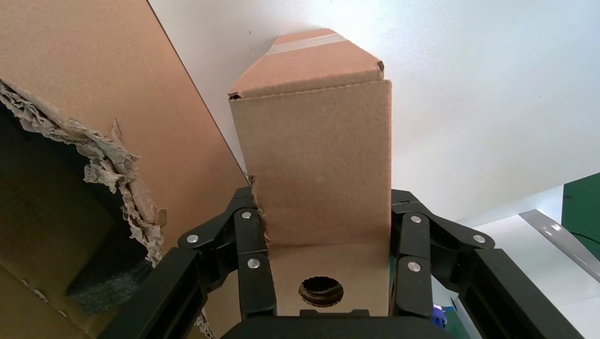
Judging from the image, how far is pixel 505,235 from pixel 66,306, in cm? My estimate is 93.5 cm.
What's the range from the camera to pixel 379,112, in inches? 3.9 in, roughly.
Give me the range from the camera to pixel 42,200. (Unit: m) Depth: 0.401 m.
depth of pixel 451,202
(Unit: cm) That's 41.7 cm.
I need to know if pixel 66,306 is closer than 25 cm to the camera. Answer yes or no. no
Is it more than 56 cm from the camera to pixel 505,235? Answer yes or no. yes
